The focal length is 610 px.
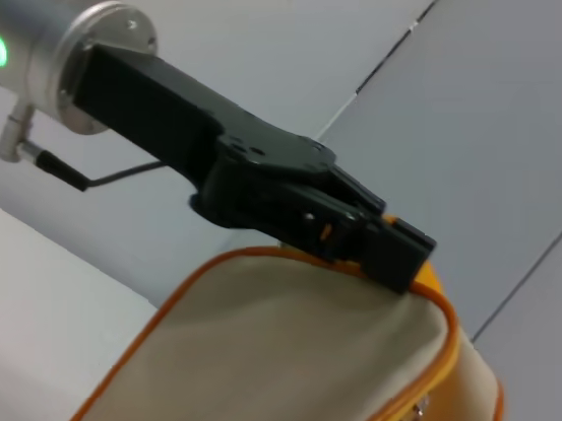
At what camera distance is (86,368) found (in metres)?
0.514

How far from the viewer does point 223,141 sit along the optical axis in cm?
19.3

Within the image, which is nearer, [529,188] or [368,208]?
[368,208]

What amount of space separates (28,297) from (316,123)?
1.533 feet

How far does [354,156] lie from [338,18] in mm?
186

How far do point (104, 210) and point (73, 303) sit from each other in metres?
0.206

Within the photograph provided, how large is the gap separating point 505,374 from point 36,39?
44.8 cm

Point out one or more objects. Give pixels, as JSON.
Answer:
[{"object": "bag", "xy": [273, 361]}]

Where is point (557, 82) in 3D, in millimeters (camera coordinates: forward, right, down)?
(643, 289, -134)

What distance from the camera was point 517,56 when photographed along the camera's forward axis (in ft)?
2.304

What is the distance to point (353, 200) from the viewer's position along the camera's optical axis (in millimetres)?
228

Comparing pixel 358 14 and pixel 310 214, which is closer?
pixel 310 214

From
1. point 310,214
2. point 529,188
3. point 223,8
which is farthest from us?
point 223,8

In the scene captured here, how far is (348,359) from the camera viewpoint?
203 mm

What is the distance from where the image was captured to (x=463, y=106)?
71.9 centimetres

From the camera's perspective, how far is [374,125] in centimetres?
81.2

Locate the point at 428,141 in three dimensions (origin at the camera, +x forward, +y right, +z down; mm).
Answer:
(728, 175, -82)

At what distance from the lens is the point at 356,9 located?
32.57 inches
